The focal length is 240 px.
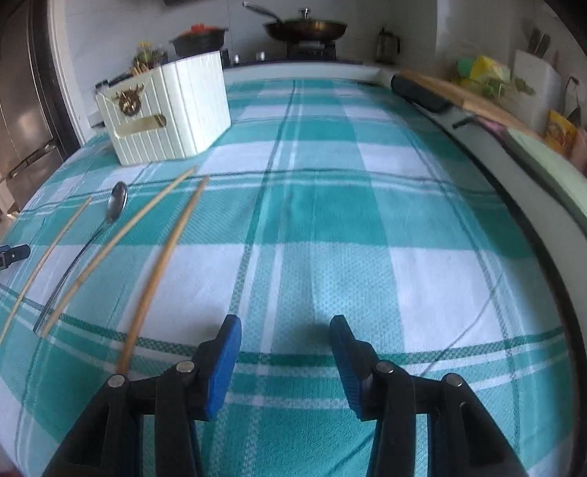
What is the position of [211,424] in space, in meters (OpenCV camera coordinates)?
(-0.039, 0.089, 0.086)

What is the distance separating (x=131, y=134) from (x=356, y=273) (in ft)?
1.029

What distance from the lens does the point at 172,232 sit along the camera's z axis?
17.8 cm

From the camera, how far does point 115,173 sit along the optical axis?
273 millimetres

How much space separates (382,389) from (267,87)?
65.6 centimetres

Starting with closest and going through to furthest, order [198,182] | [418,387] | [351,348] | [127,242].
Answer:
1. [418,387]
2. [351,348]
3. [127,242]
4. [198,182]

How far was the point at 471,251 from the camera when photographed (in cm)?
15.4

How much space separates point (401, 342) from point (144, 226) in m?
0.215

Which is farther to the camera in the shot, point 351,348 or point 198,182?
point 198,182

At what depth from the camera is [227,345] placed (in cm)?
8.7

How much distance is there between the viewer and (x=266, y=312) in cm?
13.0

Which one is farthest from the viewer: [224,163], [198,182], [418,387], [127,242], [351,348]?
[224,163]

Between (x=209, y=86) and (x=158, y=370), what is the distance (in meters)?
0.308

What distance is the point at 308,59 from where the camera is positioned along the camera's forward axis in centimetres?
64.9

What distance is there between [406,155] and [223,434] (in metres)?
0.312

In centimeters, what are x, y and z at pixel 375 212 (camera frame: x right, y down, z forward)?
(6.5, -2.1, 18.5)

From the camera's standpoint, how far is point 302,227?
0.176 meters

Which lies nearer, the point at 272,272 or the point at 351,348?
the point at 351,348

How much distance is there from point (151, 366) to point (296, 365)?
0.272 ft

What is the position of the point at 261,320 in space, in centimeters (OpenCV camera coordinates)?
(-1.7, 4.5, 12.7)

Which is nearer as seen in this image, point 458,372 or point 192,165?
point 458,372

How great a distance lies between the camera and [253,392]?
99mm

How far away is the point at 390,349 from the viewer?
11.1 centimetres
